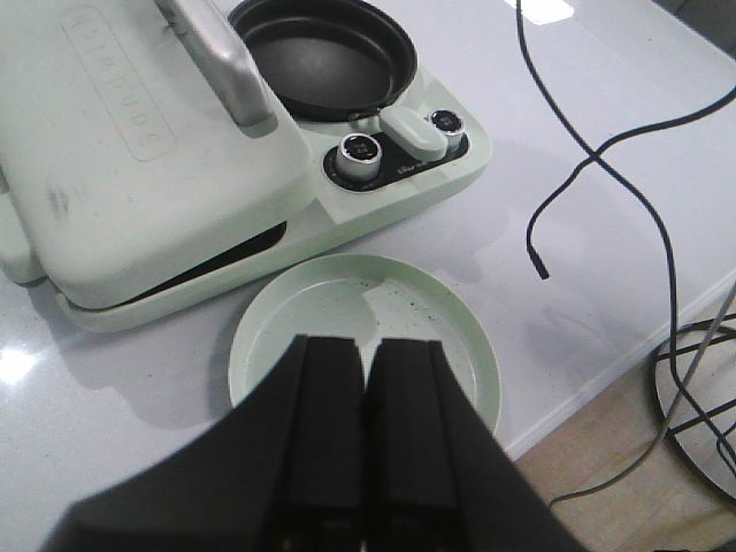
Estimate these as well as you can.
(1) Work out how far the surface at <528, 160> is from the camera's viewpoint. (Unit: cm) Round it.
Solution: 57cm, roughly.
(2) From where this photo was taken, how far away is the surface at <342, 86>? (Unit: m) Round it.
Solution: It's 0.49m away.
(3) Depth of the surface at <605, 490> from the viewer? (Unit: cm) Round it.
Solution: The surface at <605, 490> sits about 117cm away.
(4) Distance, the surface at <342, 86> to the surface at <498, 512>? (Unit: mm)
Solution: Just about 460mm.
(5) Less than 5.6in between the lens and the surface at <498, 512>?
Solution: yes
